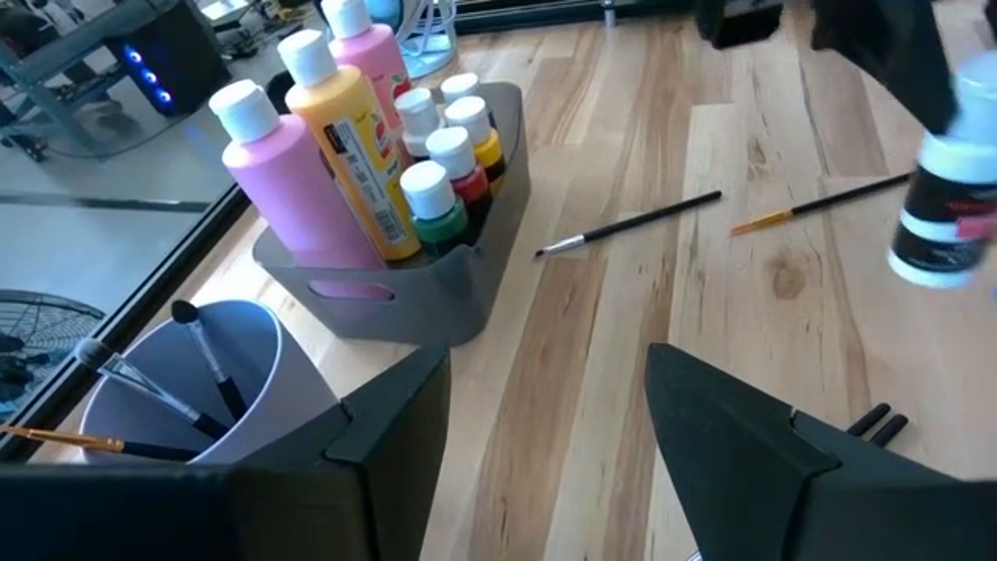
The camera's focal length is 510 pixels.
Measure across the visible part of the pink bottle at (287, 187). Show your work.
Real span ≈ 4.5 cm
Opposite edges: (257, 208), (323, 164)
Apparent span = √((323 - 257)² + (208 - 164)²) = 79 px
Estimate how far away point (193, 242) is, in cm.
45.7
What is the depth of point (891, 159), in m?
0.349
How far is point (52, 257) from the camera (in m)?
2.316
